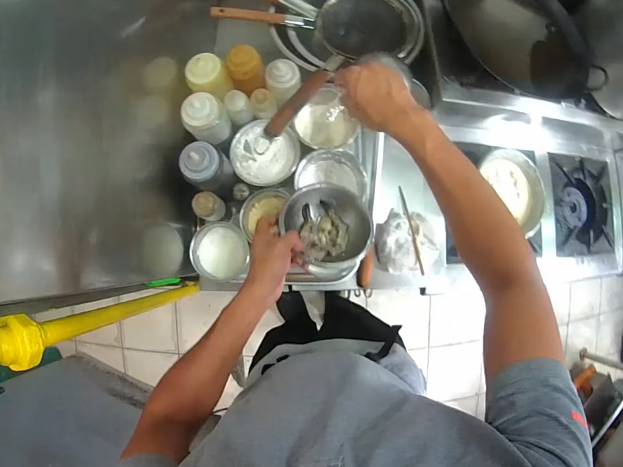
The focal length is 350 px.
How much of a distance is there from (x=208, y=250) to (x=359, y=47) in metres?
0.564

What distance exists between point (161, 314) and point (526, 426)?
1533 mm

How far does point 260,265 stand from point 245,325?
0.289 ft

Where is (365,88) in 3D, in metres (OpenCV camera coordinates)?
(0.068, -0.181, 0.402)

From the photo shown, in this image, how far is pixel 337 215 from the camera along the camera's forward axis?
0.616 m

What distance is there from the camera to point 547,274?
4.843 ft

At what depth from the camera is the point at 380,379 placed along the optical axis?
0.444 m

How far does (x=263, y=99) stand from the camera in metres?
0.634

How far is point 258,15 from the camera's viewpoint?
2.086ft

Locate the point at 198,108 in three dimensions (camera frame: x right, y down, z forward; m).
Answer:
(-0.193, -0.213, 0.545)

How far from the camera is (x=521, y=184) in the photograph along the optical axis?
74.2 centimetres

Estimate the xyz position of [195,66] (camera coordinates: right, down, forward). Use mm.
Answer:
(-205, -295, 539)

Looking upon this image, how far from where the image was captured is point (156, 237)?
0.642 meters

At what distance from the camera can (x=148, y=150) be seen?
1.876ft

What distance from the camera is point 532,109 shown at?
0.780 m

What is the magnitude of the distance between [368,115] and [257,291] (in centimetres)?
28.0
